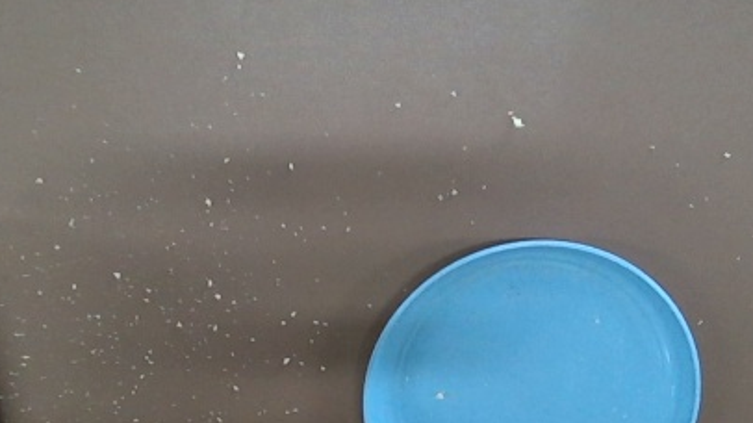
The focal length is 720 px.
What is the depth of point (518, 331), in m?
0.425
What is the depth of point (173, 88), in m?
0.389
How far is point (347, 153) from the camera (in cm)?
40.1
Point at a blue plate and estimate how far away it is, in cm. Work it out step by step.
Pixel: (535, 379)
Endpoints: (364, 393), (700, 393)
Apparent size = 700 - 364 = 336 px
True size ≈ 19.8 cm
Distance = focal length · true size / apparent size = 720 · 19.8 / 336 = 42.4 cm
